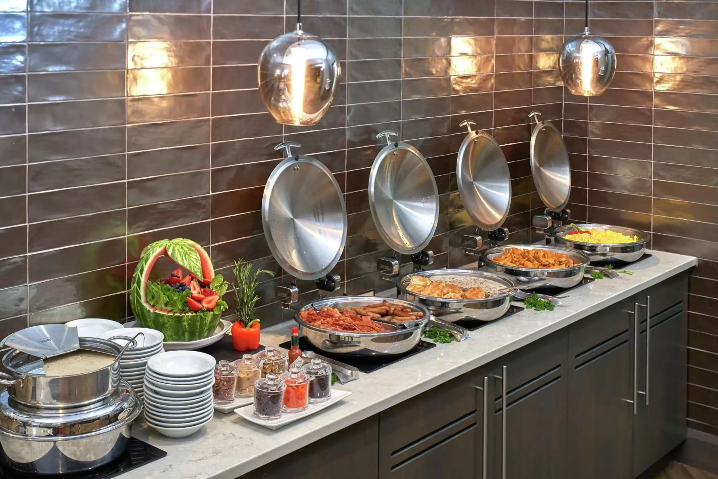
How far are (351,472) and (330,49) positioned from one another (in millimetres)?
1105

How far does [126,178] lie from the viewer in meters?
2.52

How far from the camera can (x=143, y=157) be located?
2.55m

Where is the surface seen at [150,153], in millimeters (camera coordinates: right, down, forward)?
(-614, -255, 2570)

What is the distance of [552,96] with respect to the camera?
13.7 ft

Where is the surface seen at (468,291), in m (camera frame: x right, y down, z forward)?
(0.39, 0.18, 3.09)

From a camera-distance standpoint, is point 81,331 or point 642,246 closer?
point 81,331

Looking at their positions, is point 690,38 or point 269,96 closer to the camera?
point 269,96

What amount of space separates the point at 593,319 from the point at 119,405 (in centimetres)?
196

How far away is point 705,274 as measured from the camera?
3.89 m

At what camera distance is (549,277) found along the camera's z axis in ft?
11.0

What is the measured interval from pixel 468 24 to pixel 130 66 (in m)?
1.64

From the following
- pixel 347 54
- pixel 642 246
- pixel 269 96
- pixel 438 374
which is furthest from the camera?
pixel 642 246

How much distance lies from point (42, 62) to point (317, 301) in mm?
1181

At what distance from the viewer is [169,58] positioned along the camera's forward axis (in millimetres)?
2578

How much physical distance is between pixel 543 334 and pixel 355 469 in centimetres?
95

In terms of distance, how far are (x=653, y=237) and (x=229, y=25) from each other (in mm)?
2311

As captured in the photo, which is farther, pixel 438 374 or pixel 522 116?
pixel 522 116

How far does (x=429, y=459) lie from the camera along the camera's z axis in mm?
2596

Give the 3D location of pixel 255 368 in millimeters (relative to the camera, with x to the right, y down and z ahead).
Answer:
(-281, 349, 2357)

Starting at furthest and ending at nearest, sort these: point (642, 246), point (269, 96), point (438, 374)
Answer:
point (642, 246), point (438, 374), point (269, 96)

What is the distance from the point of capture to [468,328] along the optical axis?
9.79 feet

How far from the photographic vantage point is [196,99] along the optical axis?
2.67 metres
